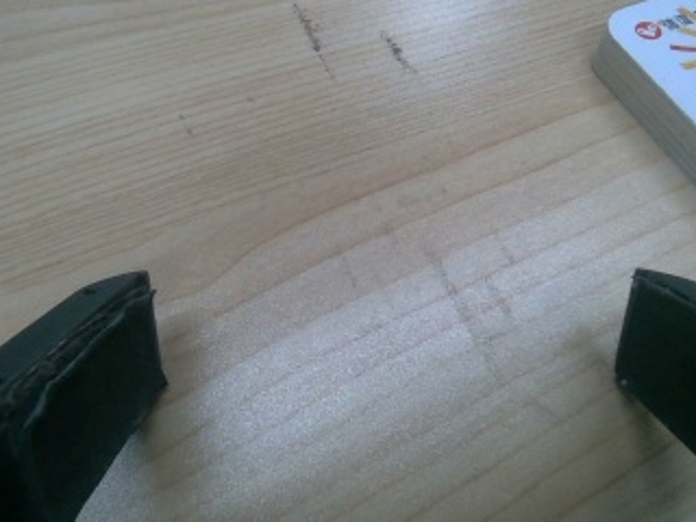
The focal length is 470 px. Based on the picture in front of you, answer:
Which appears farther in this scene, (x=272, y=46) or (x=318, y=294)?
(x=272, y=46)

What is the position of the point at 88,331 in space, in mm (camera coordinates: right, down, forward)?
(-36, 10, 65)

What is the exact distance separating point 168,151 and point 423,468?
0.096 meters

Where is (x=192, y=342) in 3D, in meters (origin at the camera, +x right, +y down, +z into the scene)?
(-0.033, 0.017, 0.099)

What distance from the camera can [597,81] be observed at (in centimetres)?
13.3

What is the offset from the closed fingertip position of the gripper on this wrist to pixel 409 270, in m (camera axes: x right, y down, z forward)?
(0.006, -0.004, -0.006)

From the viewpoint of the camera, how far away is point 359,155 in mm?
120

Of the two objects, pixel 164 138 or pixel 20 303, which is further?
pixel 164 138

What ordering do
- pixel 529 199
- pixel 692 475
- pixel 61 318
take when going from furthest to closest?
pixel 529 199 → pixel 692 475 → pixel 61 318

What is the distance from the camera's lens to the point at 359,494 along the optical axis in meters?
0.087

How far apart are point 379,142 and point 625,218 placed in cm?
6.2

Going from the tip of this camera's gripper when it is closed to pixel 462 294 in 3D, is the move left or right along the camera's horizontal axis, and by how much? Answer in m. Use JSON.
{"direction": "right", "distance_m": 0.017}

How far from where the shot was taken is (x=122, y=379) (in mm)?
72

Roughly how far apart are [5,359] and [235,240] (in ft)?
0.191

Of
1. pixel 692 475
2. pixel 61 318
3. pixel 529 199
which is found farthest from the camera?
pixel 529 199

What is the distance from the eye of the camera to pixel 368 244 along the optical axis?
11.0 centimetres

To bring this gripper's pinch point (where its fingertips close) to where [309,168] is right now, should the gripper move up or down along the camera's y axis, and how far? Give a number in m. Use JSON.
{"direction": "up", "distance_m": 0.030}

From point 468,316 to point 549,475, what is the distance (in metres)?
0.034

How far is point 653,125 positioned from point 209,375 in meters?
0.125

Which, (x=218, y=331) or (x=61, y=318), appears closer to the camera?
(x=61, y=318)

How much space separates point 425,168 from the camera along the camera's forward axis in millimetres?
119

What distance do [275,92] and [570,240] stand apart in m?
0.085

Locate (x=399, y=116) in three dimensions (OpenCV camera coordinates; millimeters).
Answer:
(14, -39, 126)

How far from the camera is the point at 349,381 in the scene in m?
0.096

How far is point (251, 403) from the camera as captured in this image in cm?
9.4

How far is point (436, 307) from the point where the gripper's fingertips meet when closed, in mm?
15

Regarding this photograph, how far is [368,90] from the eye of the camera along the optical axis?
0.130 m
